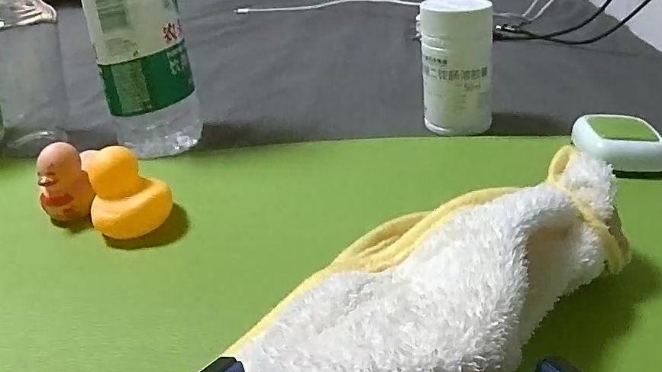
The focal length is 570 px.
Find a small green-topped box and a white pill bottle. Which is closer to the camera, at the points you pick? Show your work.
Small green-topped box: pixel (620, 145), depth: about 30.3 cm
White pill bottle: pixel (456, 65), depth: about 34.4 cm
Compare the depths: 30.3 < 34.4
Answer: small green-topped box
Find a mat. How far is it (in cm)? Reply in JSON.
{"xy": [9, 279], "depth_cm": 24.4}
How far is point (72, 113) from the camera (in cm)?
44.7
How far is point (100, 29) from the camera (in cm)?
31.5
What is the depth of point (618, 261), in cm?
20.8
